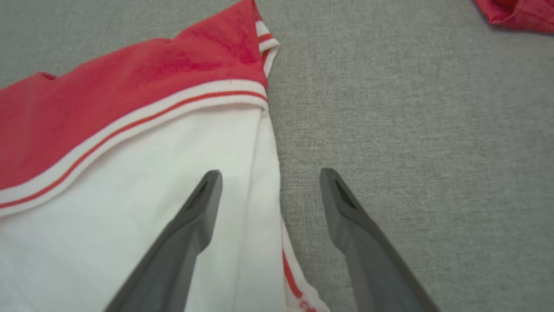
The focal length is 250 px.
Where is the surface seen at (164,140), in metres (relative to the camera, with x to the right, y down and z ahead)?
(-0.055, -0.008, 0.120)

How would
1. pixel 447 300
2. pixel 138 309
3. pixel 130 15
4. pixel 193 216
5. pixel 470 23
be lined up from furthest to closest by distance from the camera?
pixel 130 15 > pixel 470 23 > pixel 447 300 > pixel 193 216 > pixel 138 309

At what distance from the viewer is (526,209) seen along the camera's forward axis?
0.12m

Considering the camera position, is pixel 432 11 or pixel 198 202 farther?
pixel 432 11

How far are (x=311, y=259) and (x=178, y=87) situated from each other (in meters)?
0.11

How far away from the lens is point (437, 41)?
151 mm

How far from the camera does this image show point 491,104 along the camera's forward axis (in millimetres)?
135

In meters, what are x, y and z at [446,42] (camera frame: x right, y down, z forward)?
(0.100, -0.067, 0.150)

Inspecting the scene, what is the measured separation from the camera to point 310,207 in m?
0.12

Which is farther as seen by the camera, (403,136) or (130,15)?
(130,15)

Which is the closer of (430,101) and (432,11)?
(430,101)

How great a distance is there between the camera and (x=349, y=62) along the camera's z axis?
0.487ft

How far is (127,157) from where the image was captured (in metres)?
0.12

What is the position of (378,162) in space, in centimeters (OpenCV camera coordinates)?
(5.1, 0.3, 12.8)

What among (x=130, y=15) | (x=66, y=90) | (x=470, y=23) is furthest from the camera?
(x=130, y=15)

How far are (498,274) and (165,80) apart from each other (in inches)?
7.16

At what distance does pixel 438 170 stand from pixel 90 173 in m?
0.17

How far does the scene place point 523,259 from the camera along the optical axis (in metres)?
0.11

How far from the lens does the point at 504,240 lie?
11.5cm

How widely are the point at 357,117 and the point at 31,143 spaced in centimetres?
17.7

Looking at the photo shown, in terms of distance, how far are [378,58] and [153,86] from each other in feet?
0.42

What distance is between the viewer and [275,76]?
0.15 m

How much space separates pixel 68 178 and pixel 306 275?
12.5 centimetres
